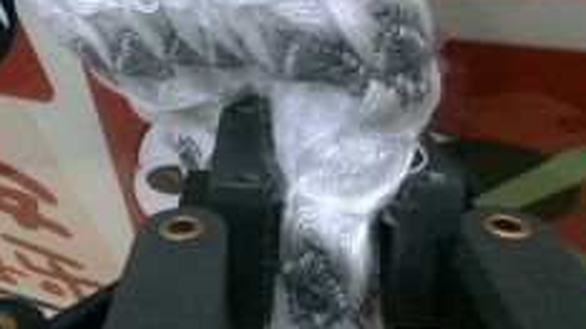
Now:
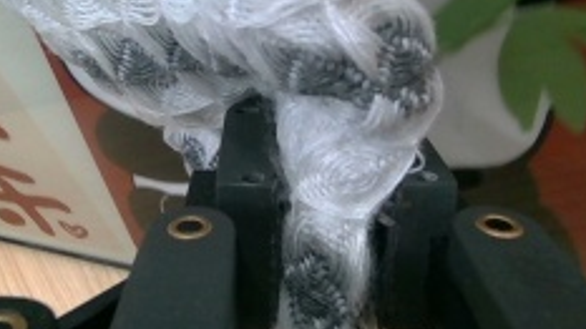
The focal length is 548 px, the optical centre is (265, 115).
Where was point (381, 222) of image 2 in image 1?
moved
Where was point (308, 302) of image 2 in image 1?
moved
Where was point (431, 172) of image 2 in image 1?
on the gripper
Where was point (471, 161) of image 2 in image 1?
hidden
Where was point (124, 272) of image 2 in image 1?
out of view
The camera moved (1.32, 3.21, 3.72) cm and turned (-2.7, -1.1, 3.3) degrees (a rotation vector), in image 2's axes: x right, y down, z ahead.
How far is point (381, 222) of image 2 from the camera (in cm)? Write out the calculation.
Match in image 1: it moved, so can't triangulate
Depth by eye: about 7.8 cm
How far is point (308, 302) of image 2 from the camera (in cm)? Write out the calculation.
Match in image 1: it moved, so can't triangulate
Depth by eye: about 8.0 cm
